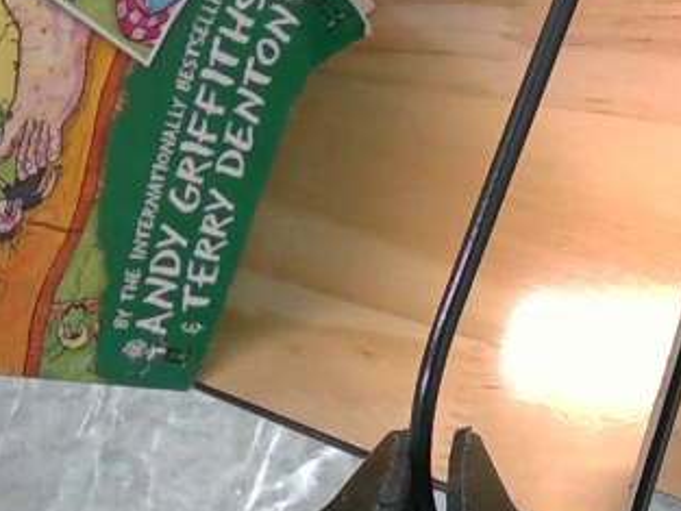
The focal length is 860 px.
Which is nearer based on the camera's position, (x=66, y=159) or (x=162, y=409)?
(x=66, y=159)

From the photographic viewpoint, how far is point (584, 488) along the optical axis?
0.601 feet

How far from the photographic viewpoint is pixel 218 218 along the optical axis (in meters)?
0.245

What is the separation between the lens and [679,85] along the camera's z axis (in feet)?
0.620

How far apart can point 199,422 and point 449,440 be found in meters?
0.302

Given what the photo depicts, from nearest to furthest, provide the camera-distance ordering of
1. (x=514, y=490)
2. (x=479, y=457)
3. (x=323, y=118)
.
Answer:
(x=479, y=457), (x=514, y=490), (x=323, y=118)

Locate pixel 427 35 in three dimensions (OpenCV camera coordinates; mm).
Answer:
(24, -58, 233)

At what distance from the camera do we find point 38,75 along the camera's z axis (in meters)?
0.197

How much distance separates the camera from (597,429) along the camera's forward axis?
0.605ft

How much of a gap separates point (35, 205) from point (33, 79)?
0.028 meters

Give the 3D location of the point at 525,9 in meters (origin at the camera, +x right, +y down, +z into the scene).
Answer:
(0.047, -0.061, 0.217)

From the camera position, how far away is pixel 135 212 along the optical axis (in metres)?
0.225

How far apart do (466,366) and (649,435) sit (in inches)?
1.92

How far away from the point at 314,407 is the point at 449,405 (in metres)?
0.042

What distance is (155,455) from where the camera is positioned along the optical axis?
19.68 inches

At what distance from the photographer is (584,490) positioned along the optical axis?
183 mm

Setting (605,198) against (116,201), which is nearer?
(605,198)

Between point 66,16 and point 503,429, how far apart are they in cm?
13.3

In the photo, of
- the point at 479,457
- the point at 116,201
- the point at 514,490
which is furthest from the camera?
the point at 116,201

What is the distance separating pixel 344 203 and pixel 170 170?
0.046 m

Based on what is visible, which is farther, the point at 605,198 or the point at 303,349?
the point at 303,349

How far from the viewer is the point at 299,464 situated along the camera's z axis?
0.439 metres

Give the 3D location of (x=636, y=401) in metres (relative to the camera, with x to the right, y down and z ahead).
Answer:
(0.065, 0.032, 0.180)
